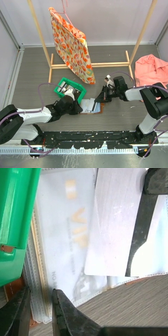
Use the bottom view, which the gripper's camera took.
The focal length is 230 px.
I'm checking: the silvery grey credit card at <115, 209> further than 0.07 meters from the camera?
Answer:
Yep
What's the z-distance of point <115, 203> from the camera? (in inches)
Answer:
I'd estimate 6.6 inches.
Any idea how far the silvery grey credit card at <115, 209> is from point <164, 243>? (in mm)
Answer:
I'd say 53 millimeters.
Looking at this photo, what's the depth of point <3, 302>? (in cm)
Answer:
Estimated at 14.2 centimeters.
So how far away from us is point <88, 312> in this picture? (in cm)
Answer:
Somewhere near 19.2 centimeters.
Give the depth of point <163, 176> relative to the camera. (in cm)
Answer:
Close to 16.8 centimeters.
